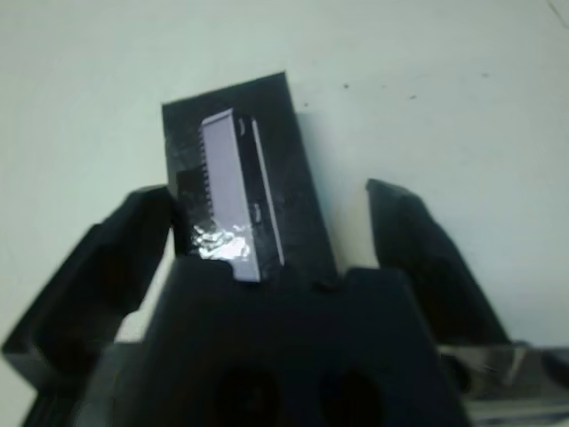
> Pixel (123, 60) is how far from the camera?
Approximately 14.8 cm
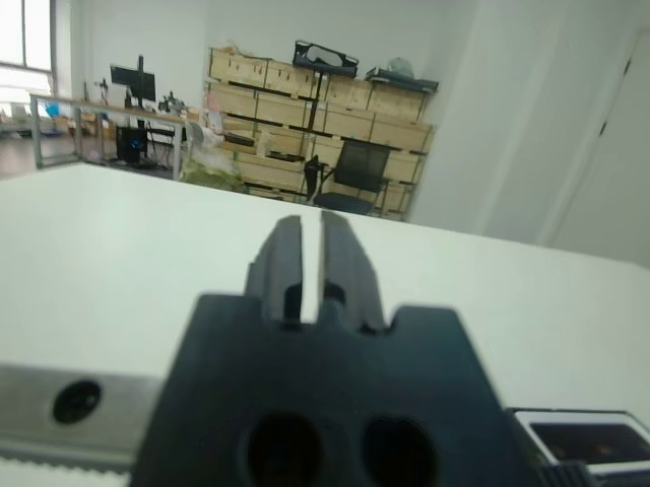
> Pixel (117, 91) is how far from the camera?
Approximately 329.2 cm
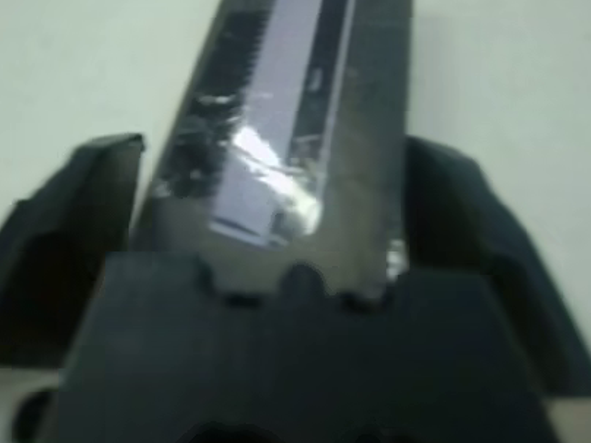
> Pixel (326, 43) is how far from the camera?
Approximately 10.7 cm
